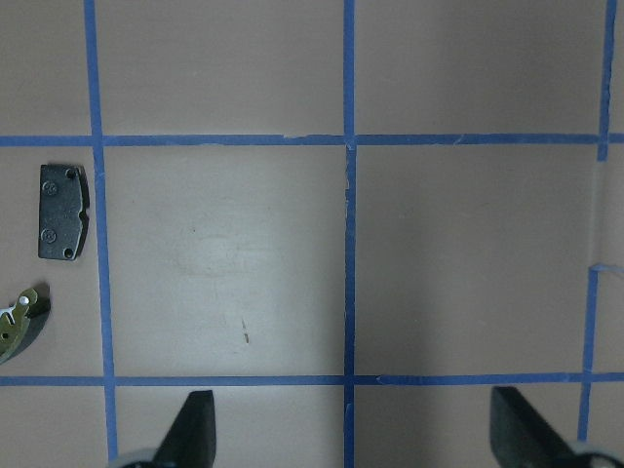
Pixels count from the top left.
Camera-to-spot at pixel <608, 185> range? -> 43.6 cm.
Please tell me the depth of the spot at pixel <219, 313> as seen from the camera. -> 44.8 cm.
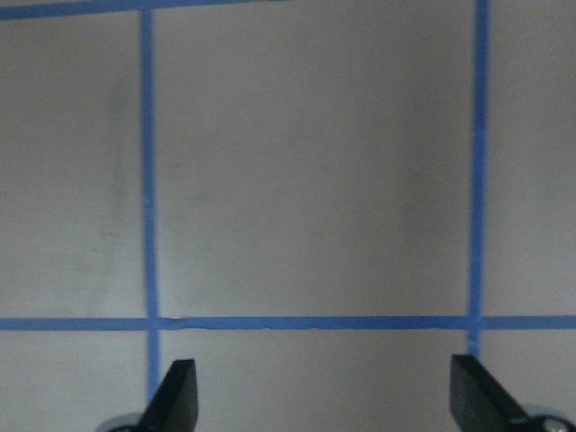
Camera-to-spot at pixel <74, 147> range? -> 31.6 cm.
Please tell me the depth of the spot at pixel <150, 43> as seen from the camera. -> 30.6 cm.
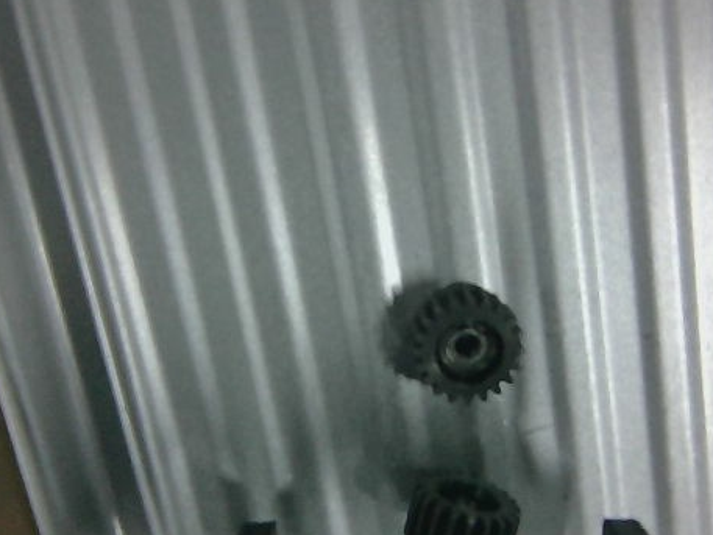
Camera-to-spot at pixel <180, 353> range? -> 14.7 cm.
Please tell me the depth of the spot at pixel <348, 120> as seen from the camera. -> 14.1 cm.
